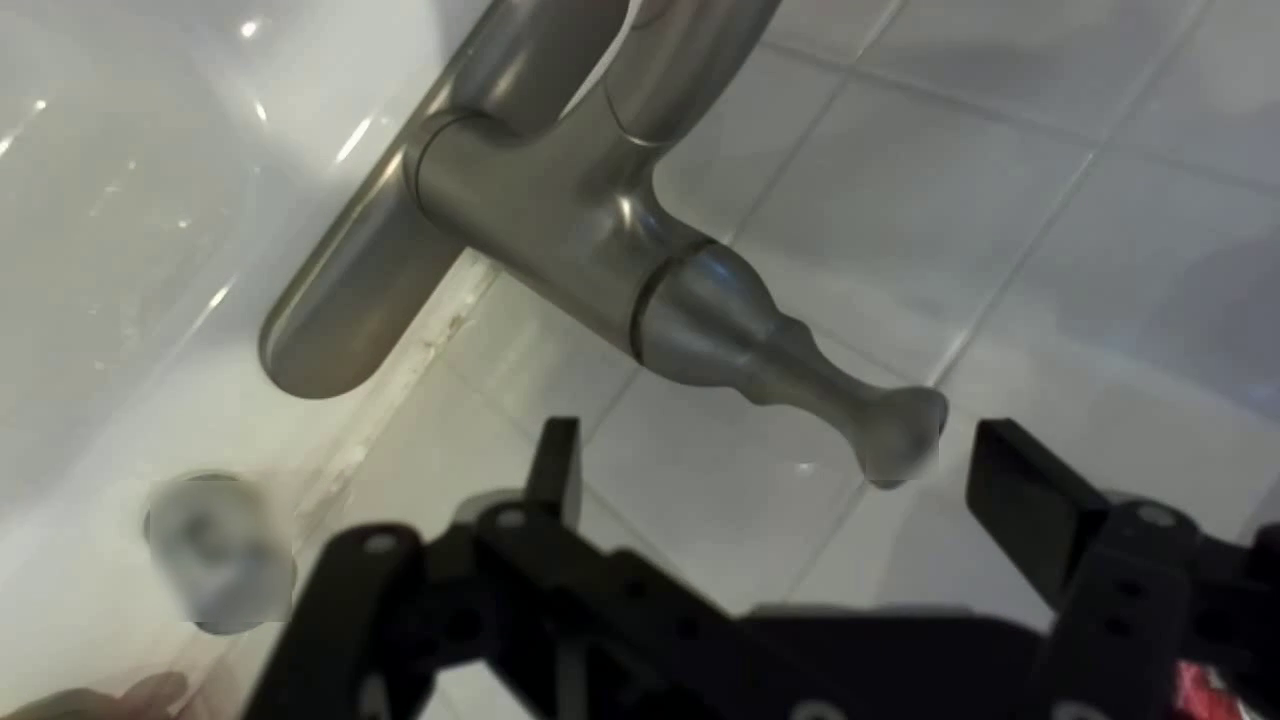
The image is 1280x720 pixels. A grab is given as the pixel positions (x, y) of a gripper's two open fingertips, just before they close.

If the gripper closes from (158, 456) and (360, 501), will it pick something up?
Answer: No

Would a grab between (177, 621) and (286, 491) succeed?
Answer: Yes

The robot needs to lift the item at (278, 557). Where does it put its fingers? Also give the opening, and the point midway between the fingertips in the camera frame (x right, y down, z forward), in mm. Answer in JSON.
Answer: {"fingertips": [[134, 579], [312, 527]], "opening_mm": 70, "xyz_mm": [-185, 85, 327]}

